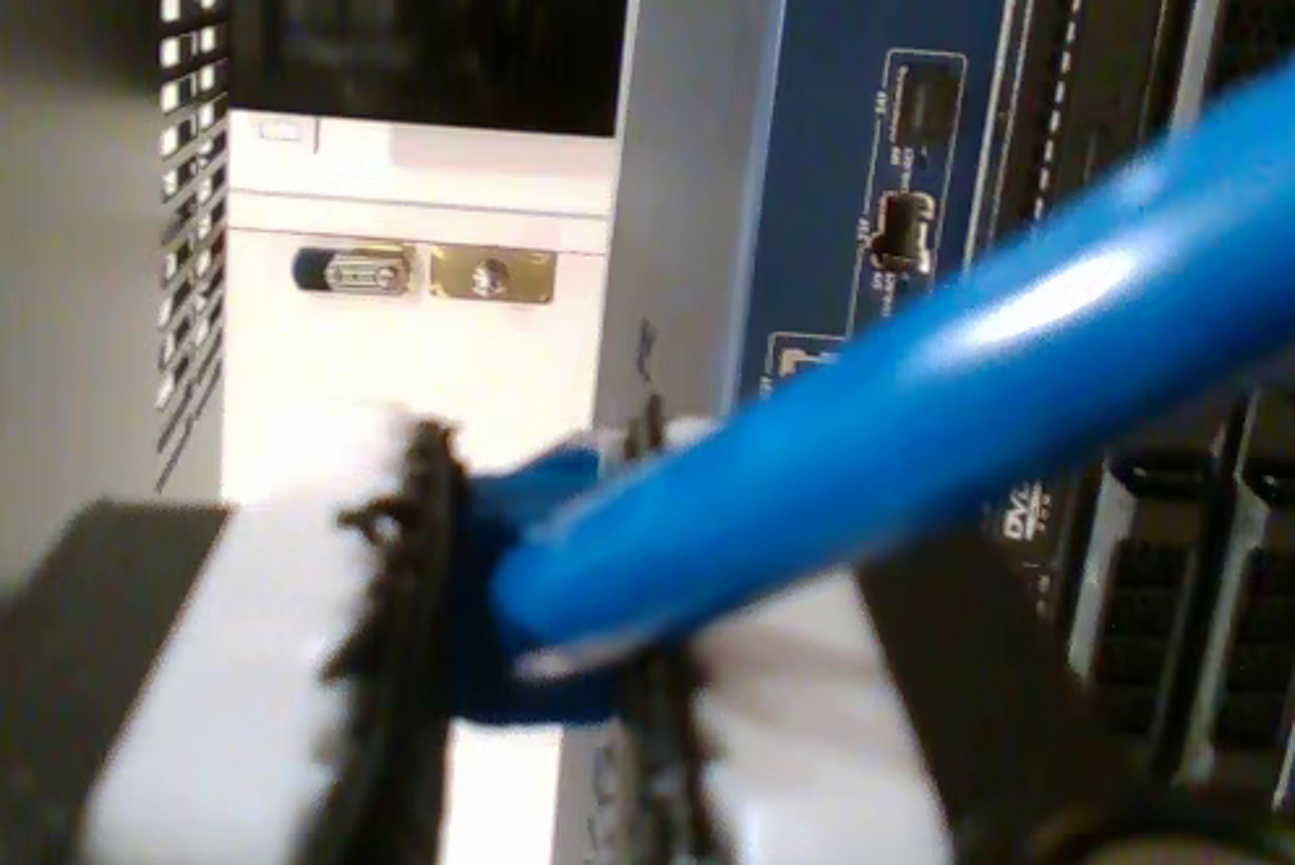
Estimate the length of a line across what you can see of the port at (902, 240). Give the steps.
Actual size ~ 1.6 cm
Edges: (899, 273), (907, 192)
Apparent size = sqrt((907 - 899)**2 + (273 - 192)**2) = 81 px
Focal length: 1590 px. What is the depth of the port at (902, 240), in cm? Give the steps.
Distance = focal length * actual size / apparent size = 1590 * 1.6 / 81 = 31.4 cm
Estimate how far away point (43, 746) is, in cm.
7.0
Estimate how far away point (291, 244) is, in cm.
276.9
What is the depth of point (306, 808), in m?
0.07
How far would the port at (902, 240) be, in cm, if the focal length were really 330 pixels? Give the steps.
Distance = focal length * actual size / apparent size = 330 * 1.6 / 81 = 6.5 cm
